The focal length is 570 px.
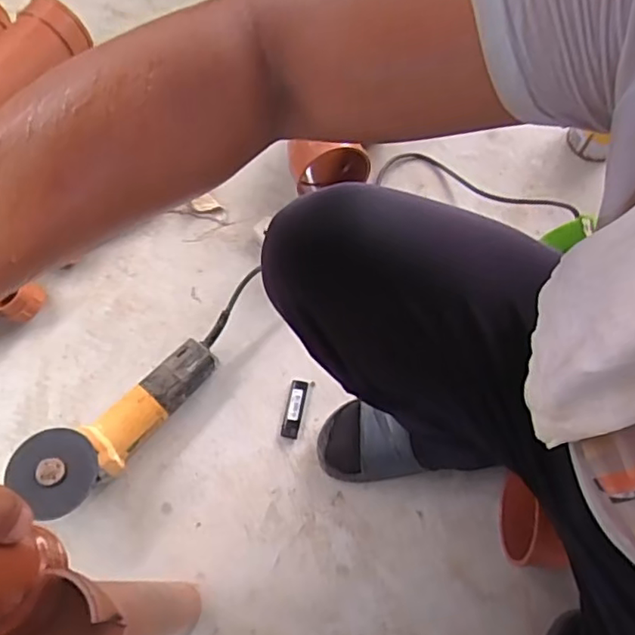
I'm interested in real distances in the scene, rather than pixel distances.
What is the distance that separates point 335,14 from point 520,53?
89 millimetres

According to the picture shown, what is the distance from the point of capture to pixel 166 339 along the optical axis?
800 millimetres

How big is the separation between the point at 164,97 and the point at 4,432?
2.120 feet

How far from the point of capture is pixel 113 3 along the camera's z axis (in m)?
1.02

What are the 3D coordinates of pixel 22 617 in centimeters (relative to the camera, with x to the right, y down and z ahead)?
(-15.4, 15.6, 29.9)

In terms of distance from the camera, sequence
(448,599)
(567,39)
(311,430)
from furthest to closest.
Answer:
(311,430), (448,599), (567,39)

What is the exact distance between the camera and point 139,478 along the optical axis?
71.9cm

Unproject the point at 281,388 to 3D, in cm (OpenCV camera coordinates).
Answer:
(-4.8, 9.4, 76.4)

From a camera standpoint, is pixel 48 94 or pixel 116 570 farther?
pixel 116 570

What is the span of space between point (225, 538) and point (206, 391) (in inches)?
7.37

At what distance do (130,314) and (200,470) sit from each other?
24.1 centimetres

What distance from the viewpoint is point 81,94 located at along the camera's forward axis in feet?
0.82

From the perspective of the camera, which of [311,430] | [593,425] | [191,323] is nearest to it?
[593,425]

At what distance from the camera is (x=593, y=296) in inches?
11.59

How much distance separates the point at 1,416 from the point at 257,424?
0.34m

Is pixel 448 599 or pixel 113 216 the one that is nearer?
pixel 113 216

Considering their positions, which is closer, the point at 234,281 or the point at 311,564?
the point at 311,564

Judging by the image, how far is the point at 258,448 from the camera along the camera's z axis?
0.73 meters

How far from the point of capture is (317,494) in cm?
71.0

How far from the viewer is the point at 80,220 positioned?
261 mm

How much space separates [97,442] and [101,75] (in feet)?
1.69

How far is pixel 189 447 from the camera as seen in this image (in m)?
0.74

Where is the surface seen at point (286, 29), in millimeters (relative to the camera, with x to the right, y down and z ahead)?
(-15, -137, 273)
